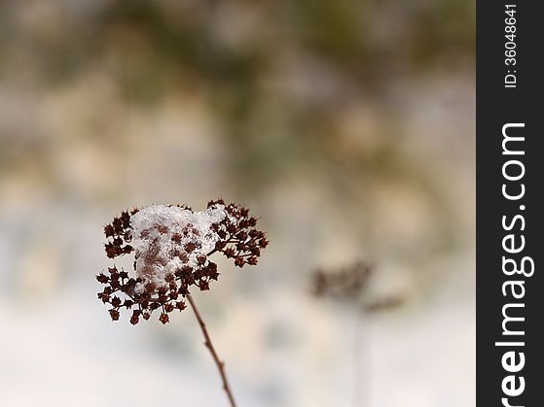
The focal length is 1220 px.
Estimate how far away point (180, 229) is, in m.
0.336
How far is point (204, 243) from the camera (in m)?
0.338
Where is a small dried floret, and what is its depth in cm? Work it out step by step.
Location: (174, 254)
Opposite edges: (98, 293), (256, 220)
Size in the image = √((256 - 98)² + (293 - 220)²) = 174 px
Physical size ≈ 4.8 cm
Distance from the camera = focal length × physical size / size in the image = 1220 × 4.8 / 174 = 33.7 cm
